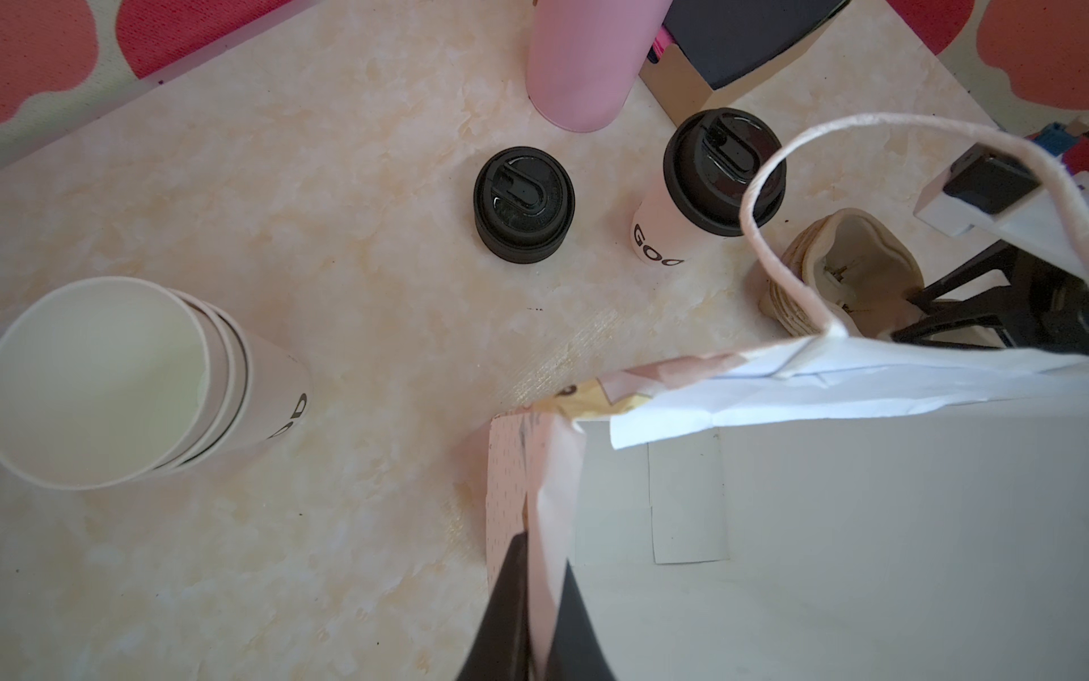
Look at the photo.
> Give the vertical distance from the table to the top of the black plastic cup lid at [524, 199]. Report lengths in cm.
4.7 cm
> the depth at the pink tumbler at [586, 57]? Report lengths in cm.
30.9 cm
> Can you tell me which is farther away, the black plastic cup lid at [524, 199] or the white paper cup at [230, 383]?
The black plastic cup lid
